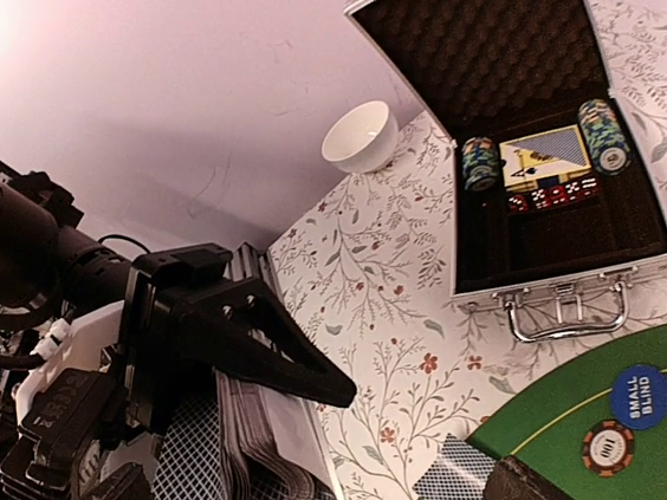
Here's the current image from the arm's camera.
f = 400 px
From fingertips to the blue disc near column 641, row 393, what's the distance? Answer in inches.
about 10.4 inches

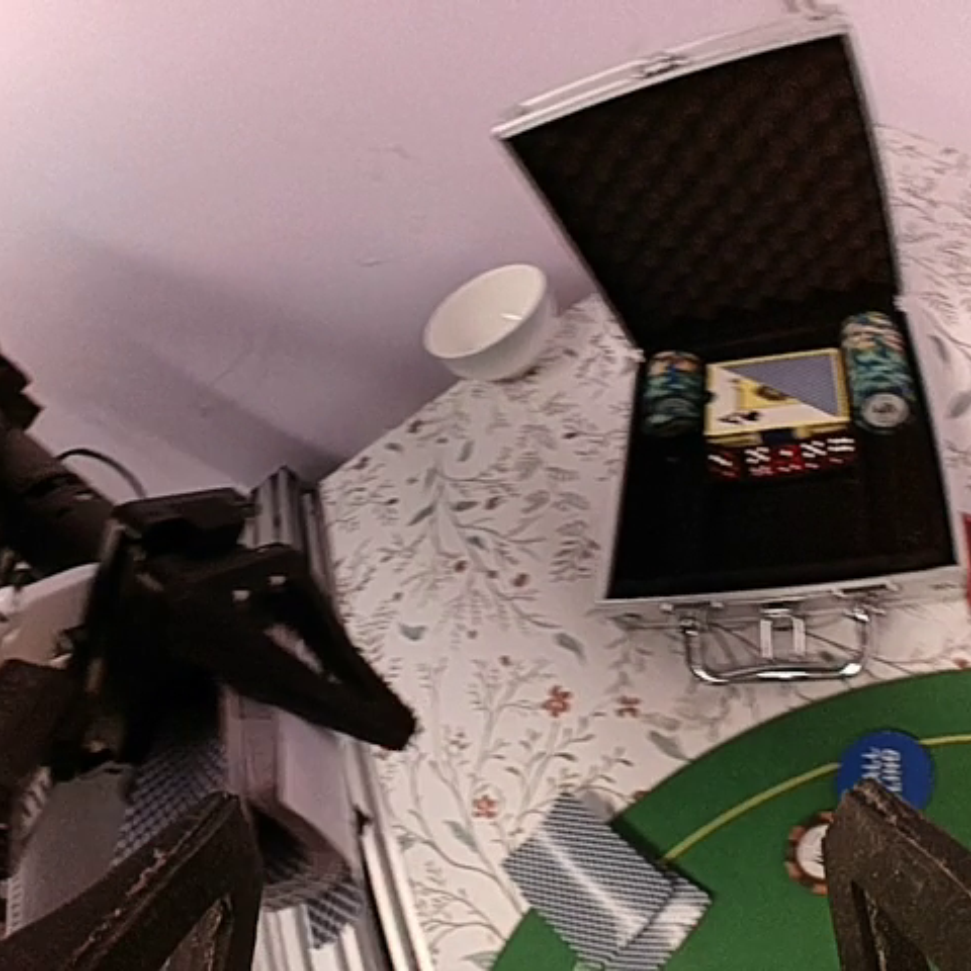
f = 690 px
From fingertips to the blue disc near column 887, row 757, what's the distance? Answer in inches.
about 10.5 inches

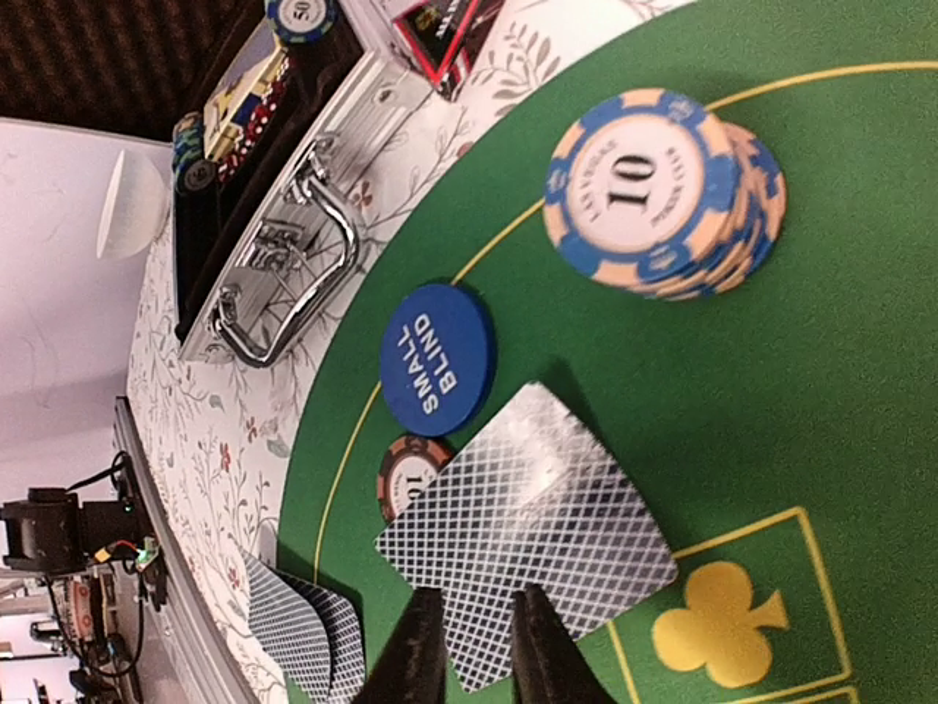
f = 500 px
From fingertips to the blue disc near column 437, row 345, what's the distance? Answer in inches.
about 3.2 inches

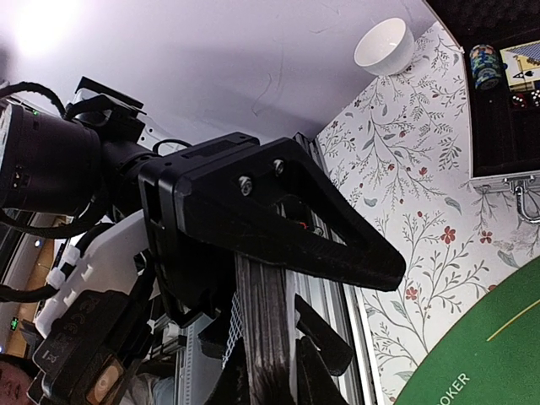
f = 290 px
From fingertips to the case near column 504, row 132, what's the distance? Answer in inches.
about 12.5 inches

